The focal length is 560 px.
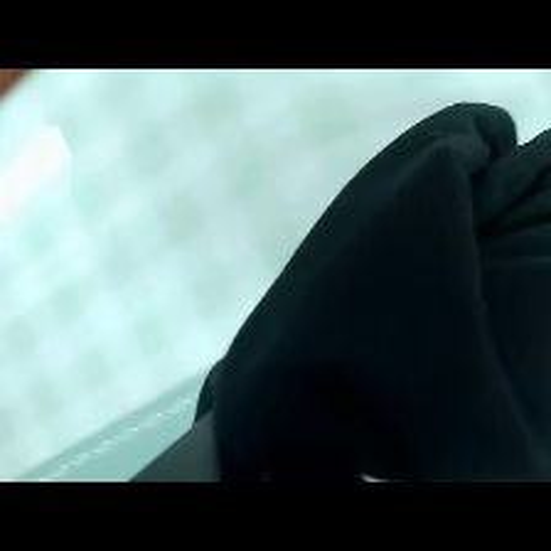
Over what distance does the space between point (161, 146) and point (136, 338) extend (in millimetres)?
192

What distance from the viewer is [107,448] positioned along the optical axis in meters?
0.604

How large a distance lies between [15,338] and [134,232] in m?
0.204

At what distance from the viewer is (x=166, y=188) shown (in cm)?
54.4

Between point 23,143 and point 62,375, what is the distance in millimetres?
257

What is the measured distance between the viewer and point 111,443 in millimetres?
601

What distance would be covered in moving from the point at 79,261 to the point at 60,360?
0.370 feet

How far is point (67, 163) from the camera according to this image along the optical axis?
0.593 metres

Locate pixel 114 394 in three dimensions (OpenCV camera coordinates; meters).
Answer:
(-0.132, 0.094, 0.594)

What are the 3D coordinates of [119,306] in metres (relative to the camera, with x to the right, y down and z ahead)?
(-0.124, 0.000, 0.581)

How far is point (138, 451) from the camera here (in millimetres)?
586

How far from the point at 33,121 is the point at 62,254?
14.7 cm

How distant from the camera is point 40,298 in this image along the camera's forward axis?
0.625 m

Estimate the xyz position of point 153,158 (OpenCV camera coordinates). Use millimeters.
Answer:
(-83, -143, 547)

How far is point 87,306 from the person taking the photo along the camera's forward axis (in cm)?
59.8

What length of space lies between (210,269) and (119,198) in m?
0.125

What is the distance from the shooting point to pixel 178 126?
53.2cm

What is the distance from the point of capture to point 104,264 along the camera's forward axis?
0.583 m
